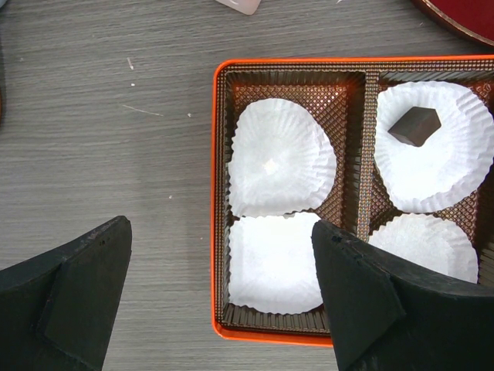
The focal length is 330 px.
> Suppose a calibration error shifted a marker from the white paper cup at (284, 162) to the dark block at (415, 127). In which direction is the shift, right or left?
right
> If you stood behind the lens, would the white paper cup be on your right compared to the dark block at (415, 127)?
no
